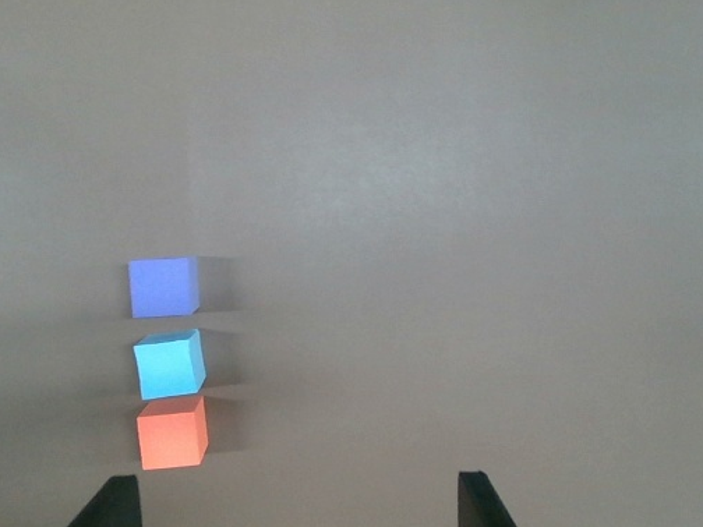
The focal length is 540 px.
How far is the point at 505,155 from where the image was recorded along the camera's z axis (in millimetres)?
642

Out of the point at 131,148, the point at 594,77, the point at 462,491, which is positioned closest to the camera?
the point at 462,491

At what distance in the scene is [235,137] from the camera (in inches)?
24.00

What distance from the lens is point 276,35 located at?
606 mm

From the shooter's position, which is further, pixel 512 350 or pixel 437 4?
pixel 512 350

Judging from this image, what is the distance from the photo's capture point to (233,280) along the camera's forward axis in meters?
0.623

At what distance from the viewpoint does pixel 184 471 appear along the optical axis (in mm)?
633

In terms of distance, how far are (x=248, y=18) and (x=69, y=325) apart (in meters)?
0.402

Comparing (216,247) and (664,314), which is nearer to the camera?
(216,247)

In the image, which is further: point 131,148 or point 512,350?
point 512,350

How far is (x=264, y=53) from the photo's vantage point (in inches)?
23.84

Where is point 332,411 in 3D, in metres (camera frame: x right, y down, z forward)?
(-0.023, 0.180, 0.646)

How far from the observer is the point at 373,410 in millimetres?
650

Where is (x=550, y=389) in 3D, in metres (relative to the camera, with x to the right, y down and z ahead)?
(0.246, 0.157, 0.669)

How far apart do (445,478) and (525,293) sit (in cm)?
25.0

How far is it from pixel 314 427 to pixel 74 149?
421 millimetres

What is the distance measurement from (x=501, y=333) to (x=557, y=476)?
0.202 meters

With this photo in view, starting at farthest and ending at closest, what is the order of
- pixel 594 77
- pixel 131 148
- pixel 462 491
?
pixel 594 77 > pixel 131 148 > pixel 462 491

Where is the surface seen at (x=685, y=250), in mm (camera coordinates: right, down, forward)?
(410, -16, 672)

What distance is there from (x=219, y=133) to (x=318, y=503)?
458 mm

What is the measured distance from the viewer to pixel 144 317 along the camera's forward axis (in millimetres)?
556

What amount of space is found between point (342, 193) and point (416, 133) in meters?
0.109

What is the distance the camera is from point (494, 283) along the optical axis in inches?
25.68
